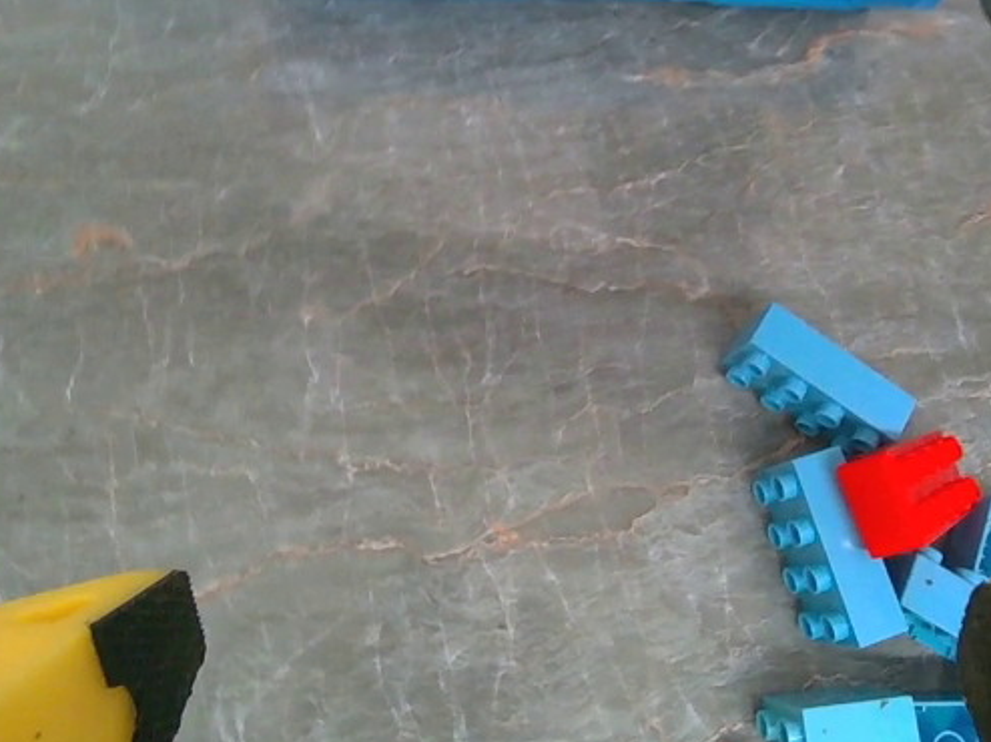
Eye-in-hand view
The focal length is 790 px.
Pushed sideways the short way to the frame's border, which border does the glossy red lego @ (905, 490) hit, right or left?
right
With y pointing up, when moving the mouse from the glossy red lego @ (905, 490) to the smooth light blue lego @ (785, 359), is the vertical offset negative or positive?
positive
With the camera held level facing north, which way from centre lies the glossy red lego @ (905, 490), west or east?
east
